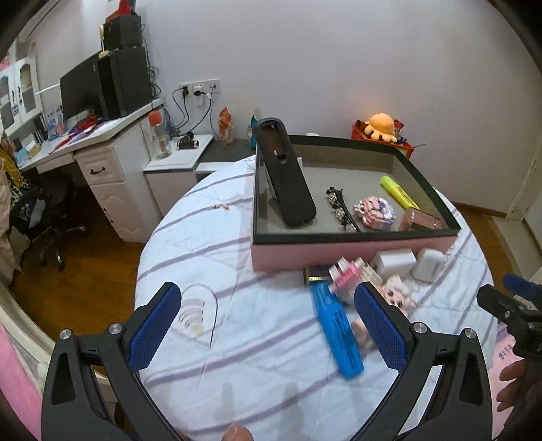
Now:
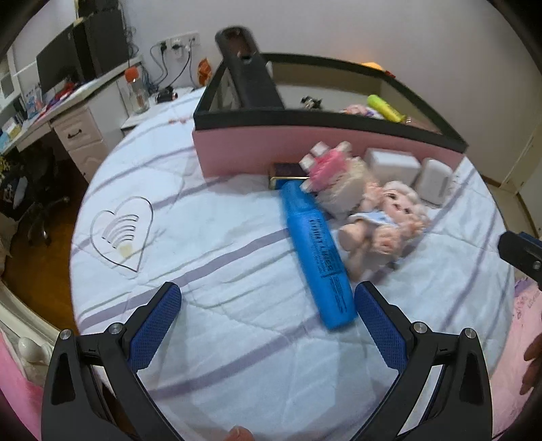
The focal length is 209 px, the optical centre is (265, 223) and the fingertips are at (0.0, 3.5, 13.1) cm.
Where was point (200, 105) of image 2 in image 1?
[257, 221]
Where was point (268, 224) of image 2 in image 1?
[305, 314]
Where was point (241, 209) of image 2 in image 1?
[286, 302]
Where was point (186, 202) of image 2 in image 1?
[244, 295]
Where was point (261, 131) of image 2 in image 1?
[303, 248]
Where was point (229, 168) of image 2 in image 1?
[276, 268]
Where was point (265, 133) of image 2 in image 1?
[305, 249]
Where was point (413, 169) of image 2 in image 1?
[410, 264]
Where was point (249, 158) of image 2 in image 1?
[291, 263]
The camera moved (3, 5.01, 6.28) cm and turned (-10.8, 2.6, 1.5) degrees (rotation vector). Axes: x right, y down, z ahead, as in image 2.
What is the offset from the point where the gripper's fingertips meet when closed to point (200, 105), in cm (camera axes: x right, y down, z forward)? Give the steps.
In image 1: (257, 221)
Lens distortion: too large to triangulate
Depth ≈ 13.7 cm
Right of the camera ≈ -5.0 cm
Down from the camera ≈ -9.1 cm
From the fingertips = (right, down, depth) - fingertips = (-5.0, -9.1, 13.7) - (0.0, 3.5, 13.1) = (-5.0, -12.6, 0.6) cm
Between the fingers? no
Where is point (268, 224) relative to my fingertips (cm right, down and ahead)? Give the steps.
In image 1: (305, 314)
Lens distortion: too large to triangulate
Depth ≈ 14.3 cm
Right of the camera = (x - centre x) * depth / focal length = (268 - 265) * 14.3 / 209 = 0.2 cm
Down from the camera = (y - centre y) * depth / focal length = (224 - 223) * 14.3 / 209 = 0.1 cm
From the fingertips = (right, down, depth) - fingertips = (0.2, 0.1, 14.3) - (0.0, 3.5, 13.1) = (0.2, -3.4, 1.2) cm
Between the fingers? no
